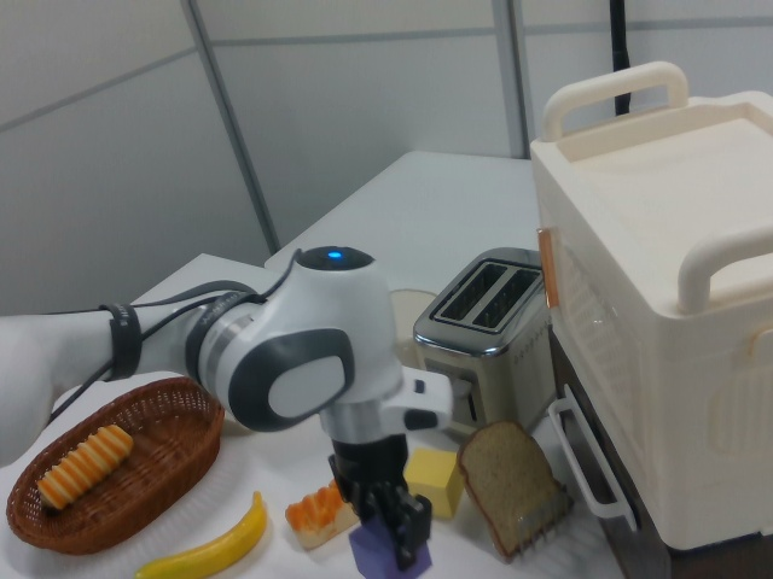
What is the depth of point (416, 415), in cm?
67.7
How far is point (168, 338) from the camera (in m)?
0.66
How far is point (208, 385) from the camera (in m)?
0.62
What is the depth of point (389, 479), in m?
0.71
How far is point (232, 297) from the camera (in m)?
0.67
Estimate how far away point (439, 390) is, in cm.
69.8
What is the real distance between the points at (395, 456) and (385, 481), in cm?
2.7
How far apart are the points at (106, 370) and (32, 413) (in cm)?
13.4
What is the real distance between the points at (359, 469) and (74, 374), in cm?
27.4
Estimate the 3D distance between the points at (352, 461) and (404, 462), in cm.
5.4
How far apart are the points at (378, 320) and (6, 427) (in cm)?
29.8
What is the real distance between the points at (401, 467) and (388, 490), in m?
0.03
